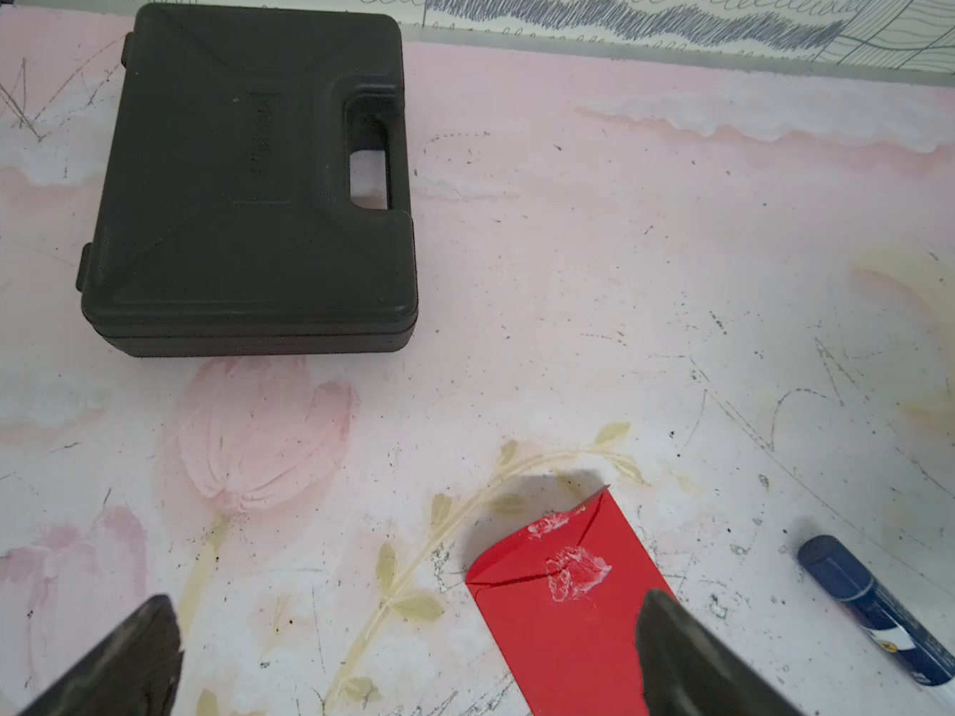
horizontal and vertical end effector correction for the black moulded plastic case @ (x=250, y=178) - 9.4 cm to the left and 4.4 cm up
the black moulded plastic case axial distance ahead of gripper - 24.0 cm
